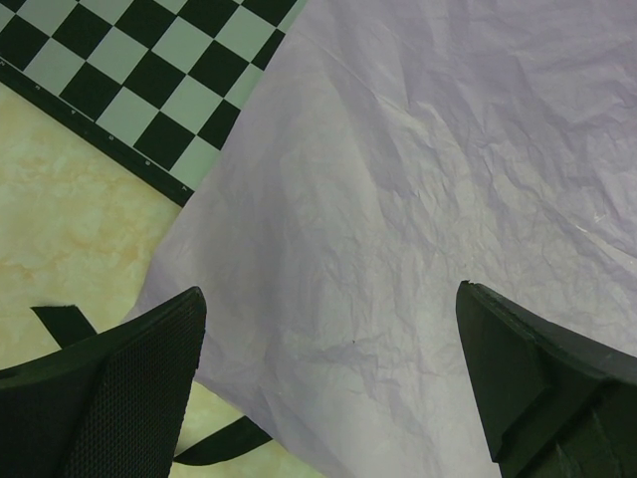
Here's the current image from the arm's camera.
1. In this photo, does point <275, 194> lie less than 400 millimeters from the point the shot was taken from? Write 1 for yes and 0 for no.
1
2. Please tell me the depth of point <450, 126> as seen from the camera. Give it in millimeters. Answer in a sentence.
The camera sees point <450, 126> at a depth of 332 millimeters.
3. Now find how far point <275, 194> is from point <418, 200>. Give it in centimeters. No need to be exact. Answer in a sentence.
The estimated distance from point <275, 194> to point <418, 200> is 11 centimeters.
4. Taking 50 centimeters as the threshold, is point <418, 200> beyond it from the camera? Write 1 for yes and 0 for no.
0
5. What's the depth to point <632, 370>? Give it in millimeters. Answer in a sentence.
The estimated depth of point <632, 370> from the camera is 71 millimeters.
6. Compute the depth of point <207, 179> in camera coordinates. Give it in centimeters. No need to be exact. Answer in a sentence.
In camera coordinates, point <207, 179> has a depth of 32 centimeters.
